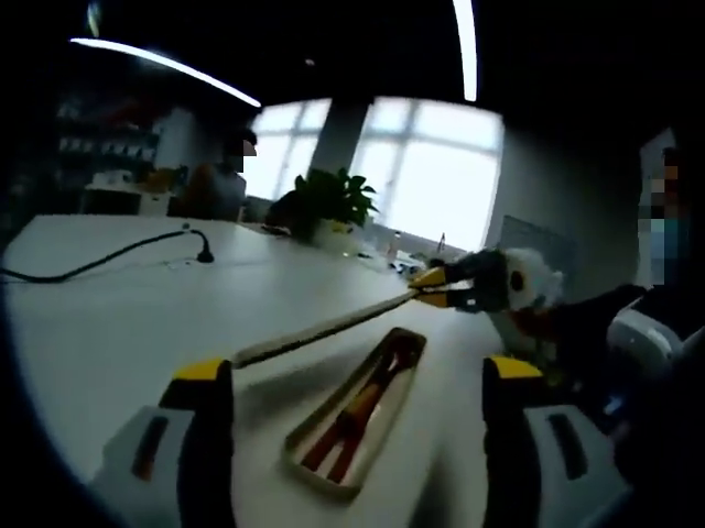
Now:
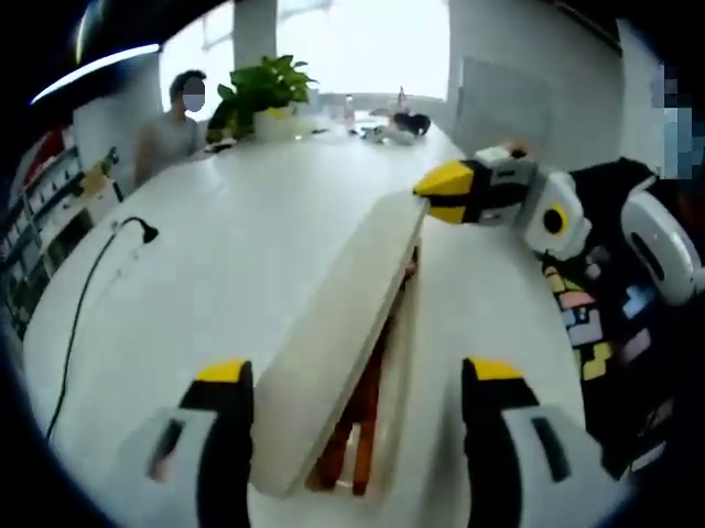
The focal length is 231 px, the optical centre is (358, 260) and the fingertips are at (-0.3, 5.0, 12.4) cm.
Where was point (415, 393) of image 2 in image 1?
[400, 431]
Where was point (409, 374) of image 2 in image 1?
[398, 417]
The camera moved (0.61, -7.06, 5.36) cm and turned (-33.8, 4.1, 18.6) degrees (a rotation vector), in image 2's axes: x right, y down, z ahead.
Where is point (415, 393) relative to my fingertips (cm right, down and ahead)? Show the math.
In image 1: (400, 431)
Lens distortion: too large to triangulate
Depth ≈ 13.3 cm
Right of the camera ≈ 3.8 cm
Down from the camera ≈ 8.9 cm
Offset = (right, down, depth) − fingertips = (3.8, 8.9, 13.3) − (-0.3, 5.0, 12.4) = (4.1, 3.9, 0.9) cm
Is that point where the fingertips would close? no
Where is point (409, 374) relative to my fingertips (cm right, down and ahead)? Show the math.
In image 1: (398, 417)
Lens distortion: too large to triangulate
Depth ≈ 14.3 cm
Right of the camera ≈ 3.5 cm
Down from the camera ≈ 7.9 cm
Offset = (right, down, depth) − fingertips = (3.5, 7.9, 14.3) − (-0.3, 5.0, 12.4) = (3.8, 2.9, 1.9) cm
Is that point where the fingertips would close? no
